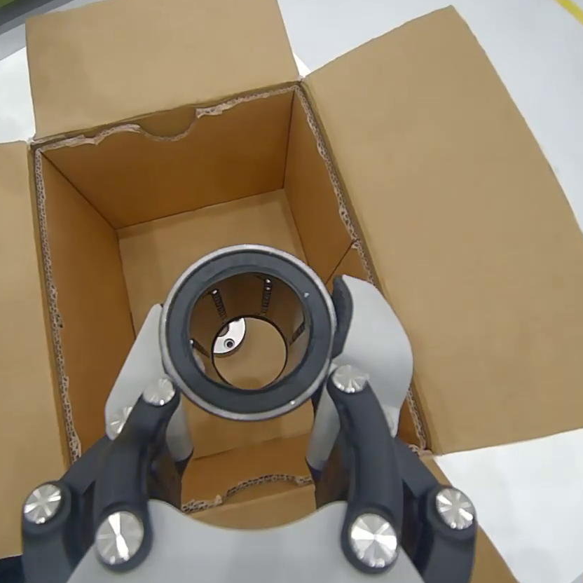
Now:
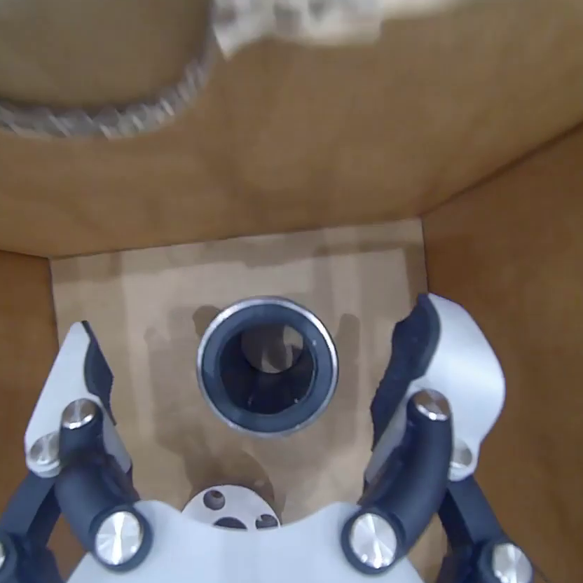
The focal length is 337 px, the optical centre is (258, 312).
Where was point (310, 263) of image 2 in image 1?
[237, 213]
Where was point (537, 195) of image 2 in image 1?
[290, 152]
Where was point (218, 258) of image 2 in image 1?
[198, 216]
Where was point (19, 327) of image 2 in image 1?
[108, 251]
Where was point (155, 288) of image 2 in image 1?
[170, 233]
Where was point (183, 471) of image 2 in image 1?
hidden
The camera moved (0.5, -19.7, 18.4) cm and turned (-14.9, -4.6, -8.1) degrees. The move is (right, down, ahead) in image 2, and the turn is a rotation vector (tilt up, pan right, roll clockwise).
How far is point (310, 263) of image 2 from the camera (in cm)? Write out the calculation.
Same point in image 1: (237, 213)
Lens distortion: small
Without the rotation = (237, 213) rotated by (14.9, 4.6, 8.1) degrees = (286, 107)
Shift in y = 107 - 263 = -156 px
Pixels from centre = 107 - 312 = -205 px
Depth = (focal length * move down - pixels from centre * move ahead) / shift = (337 * (-19.7) - (-205) * 18.4) / (-156) = (-6638.9 - (-3772)) / (-156) = -2866.9 / (-156) = 18.4 cm
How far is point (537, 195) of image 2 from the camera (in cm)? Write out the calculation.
Same point in image 1: (290, 152)
Lens distortion: too large to triangulate
Depth by eye ~ 9.0 cm
